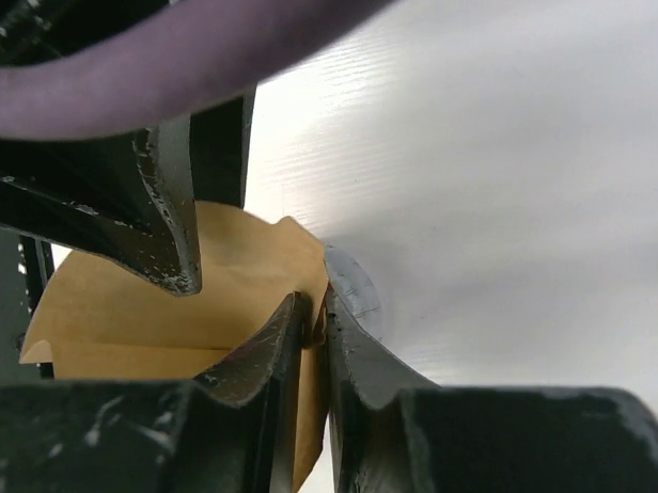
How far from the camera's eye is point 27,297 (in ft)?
1.171

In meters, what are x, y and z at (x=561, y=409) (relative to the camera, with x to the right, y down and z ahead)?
(0.019, 0.013, 0.033)

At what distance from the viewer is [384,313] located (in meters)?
0.290

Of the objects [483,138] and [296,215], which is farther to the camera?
[296,215]

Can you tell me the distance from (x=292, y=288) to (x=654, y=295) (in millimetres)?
235

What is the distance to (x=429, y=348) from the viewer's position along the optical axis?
0.284 metres

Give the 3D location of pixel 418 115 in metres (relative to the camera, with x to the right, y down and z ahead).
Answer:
(0.060, -0.088, 0.281)

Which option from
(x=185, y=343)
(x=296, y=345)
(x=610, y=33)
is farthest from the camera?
(x=610, y=33)

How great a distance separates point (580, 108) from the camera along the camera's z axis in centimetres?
26.0

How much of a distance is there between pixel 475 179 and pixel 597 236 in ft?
0.268

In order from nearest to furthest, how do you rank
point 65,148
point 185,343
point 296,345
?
point 65,148
point 296,345
point 185,343

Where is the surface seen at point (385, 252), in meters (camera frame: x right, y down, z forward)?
(0.038, 0.004, 0.289)

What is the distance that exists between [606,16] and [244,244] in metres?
0.265

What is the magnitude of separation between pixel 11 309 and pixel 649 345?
1.595 feet

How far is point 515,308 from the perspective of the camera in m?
0.271

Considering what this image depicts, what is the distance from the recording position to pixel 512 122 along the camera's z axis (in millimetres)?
269

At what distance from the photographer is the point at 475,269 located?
0.906ft

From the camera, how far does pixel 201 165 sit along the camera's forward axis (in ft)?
0.455

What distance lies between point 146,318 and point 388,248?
0.173m

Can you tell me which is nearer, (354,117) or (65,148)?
(65,148)

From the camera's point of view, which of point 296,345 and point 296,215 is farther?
point 296,215

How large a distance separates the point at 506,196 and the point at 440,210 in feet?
0.139

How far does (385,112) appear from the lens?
0.939 ft
